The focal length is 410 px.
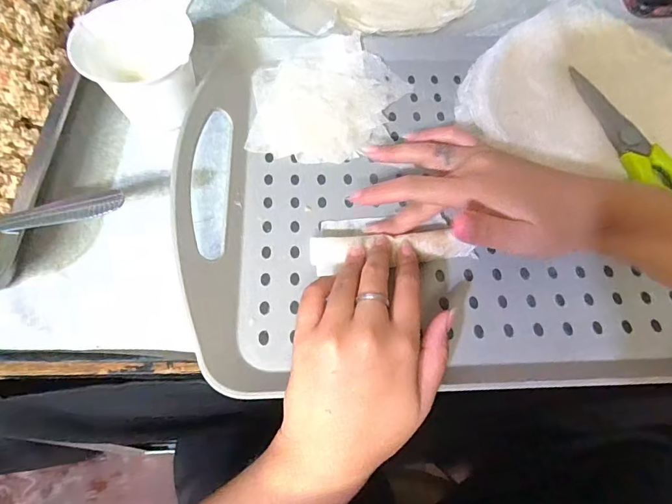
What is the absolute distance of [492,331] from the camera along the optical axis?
28.3 centimetres

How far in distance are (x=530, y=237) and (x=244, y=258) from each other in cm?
18.9

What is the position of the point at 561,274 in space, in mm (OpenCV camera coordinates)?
(167, 17, 303)

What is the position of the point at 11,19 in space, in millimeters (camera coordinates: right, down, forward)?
(-252, -181, 318)

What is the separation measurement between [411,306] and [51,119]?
284 mm

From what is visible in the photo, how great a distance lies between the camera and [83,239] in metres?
0.304

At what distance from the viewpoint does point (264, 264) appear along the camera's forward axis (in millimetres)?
296

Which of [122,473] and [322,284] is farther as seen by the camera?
[122,473]

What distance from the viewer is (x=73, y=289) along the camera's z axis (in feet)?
0.951

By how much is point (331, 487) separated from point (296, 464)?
0.074 ft

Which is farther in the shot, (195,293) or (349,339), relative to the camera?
(195,293)

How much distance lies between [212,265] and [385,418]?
0.148 metres

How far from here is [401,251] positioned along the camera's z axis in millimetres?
280

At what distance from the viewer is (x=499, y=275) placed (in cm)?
29.9

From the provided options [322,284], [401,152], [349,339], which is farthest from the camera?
[401,152]

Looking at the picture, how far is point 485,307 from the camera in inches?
11.45

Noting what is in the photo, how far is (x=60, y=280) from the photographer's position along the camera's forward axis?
29.0cm

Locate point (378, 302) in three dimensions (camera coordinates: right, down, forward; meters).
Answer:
(0.024, 0.029, 0.232)

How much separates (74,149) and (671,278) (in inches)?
17.61

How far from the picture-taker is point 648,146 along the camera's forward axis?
1.082 feet

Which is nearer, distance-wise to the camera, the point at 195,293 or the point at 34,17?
the point at 195,293

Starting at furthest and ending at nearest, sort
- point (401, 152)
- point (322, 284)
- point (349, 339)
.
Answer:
point (401, 152), point (322, 284), point (349, 339)

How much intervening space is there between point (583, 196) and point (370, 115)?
0.175 meters
